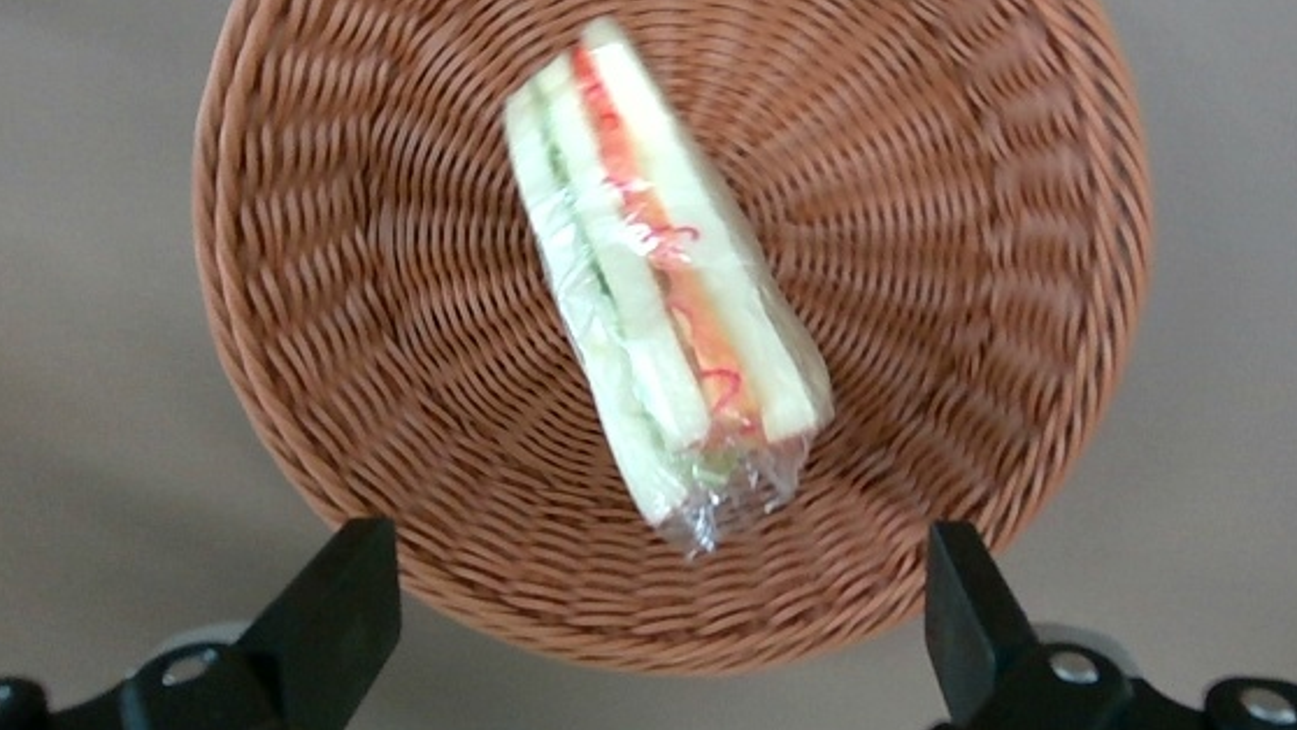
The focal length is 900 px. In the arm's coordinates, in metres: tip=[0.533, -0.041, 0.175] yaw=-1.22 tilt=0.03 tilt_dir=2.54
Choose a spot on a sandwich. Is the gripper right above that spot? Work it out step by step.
Sandwich: at (663, 270)
Where the gripper would land: (688, 429)
Gap right in the picture ≈ -0.009 m
Gap up in the picture ≈ 0.032 m
Picture right, in the arm's axes = (cos(yaw), sin(yaw)) = (cos(-1.22), sin(-1.22)) = (0.344, -0.939)
Picture up, in the arm's axes = (-sin(yaw), cos(yaw)) = (0.939, 0.344)
Move = gap right × picture right + gap up × picture up = -0.009 × (0.344, -0.939) + 0.032 × (0.939, 0.344) = (0.027, 0.019) m
Target = tip + move = (0.533, -0.041) + (0.027, 0.019) = (0.560, -0.022) m
Length of the move = √(0.027² + 0.019²) = 0.033 m
Lined up (within 0.02 m)? 0.033 ≥ 0.02, so no
